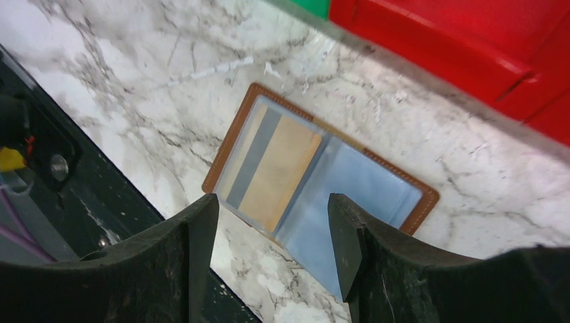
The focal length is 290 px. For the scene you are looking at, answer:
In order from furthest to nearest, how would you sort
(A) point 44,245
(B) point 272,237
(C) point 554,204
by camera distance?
(A) point 44,245 → (B) point 272,237 → (C) point 554,204

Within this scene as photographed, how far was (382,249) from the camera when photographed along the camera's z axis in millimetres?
76

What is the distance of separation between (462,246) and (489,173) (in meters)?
0.05

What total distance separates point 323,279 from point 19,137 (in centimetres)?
37.8

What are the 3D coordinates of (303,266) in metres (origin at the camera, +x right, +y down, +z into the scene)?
(0.012, 0.078, 0.221)

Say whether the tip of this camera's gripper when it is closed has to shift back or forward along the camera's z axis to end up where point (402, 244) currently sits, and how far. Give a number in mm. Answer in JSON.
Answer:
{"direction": "back", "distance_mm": 68}

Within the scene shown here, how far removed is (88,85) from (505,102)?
36.4cm

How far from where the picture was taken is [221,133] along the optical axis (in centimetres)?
25.0

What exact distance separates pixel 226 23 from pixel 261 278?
215 millimetres

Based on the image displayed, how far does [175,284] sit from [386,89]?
172 mm

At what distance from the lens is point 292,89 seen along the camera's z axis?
22.2cm

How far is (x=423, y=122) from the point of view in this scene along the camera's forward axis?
190mm

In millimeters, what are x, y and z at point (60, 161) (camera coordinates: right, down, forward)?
(-257, -3, 327)

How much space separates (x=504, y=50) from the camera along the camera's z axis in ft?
0.55

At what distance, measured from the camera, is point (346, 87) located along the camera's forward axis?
0.677 feet

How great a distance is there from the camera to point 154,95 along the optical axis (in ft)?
0.90

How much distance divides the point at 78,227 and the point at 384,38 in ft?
1.21

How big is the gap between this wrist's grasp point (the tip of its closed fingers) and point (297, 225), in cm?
7.8

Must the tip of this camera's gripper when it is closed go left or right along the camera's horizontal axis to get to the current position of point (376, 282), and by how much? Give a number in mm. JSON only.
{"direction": "right", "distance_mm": 31}

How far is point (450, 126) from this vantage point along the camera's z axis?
0.605ft

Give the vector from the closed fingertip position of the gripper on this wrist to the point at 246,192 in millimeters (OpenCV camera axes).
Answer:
(-26, 5, 85)

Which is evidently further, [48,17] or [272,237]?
[48,17]

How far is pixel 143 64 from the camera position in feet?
0.90

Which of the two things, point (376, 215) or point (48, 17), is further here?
point (48, 17)

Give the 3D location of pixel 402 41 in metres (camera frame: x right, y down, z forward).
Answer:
(0.063, -0.066, 0.156)

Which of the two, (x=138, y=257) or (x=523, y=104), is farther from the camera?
(x=523, y=104)

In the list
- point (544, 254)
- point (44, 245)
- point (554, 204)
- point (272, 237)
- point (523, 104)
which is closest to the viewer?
point (544, 254)
